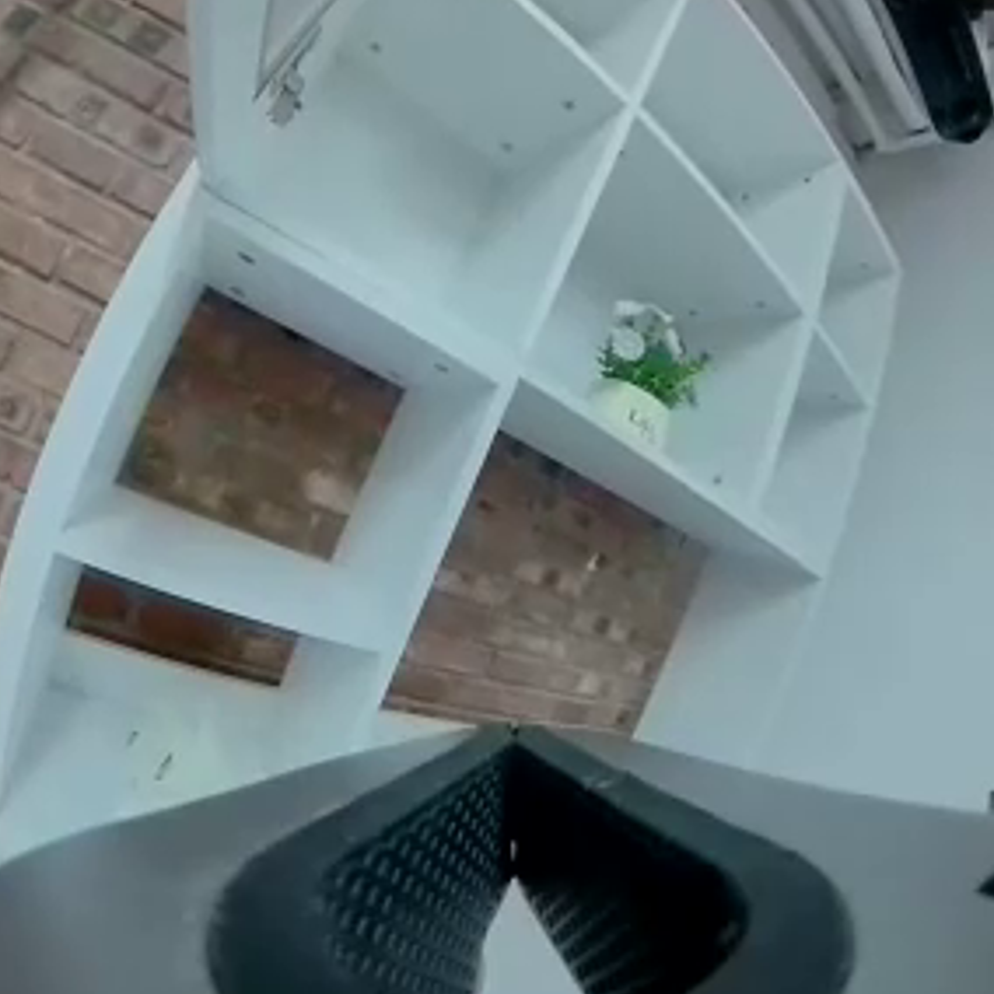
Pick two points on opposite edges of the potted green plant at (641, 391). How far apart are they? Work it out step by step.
Physical size ≈ 15.7 cm
Endpoints: (625, 436), (668, 317)
Apparent size = √((668 - 625)² + (436 - 317)²) = 127 px
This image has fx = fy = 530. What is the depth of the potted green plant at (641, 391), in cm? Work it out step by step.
Distance from the camera = focal length · physical size / apparent size = 530 · 15.7 / 127 = 65.5 cm
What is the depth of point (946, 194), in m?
1.158
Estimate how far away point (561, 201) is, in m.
0.503
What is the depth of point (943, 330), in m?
1.073
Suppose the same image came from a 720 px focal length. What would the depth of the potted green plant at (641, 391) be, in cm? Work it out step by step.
Distance from the camera = focal length · physical size / apparent size = 720 · 15.7 / 127 = 89.0 cm
